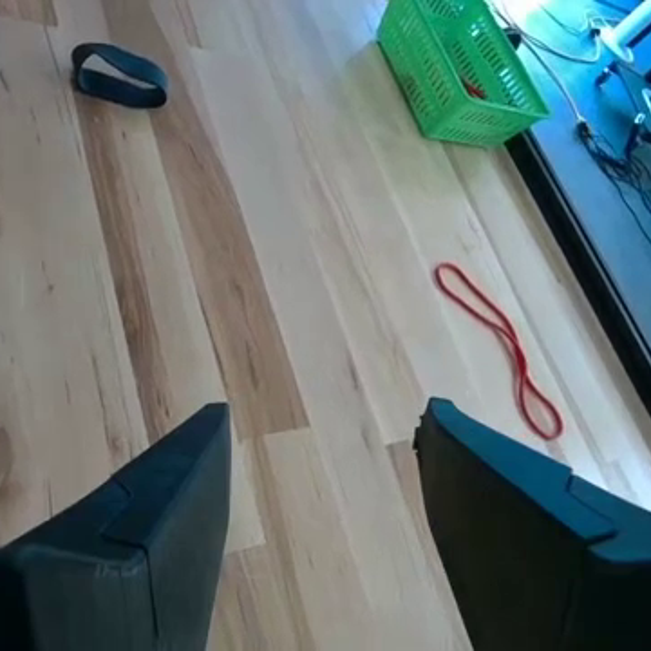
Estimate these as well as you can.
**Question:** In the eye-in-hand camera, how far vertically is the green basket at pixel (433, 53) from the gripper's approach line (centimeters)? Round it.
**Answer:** 10 up

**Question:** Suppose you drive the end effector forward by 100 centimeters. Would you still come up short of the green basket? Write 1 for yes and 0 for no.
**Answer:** 0

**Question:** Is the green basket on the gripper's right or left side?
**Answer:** right

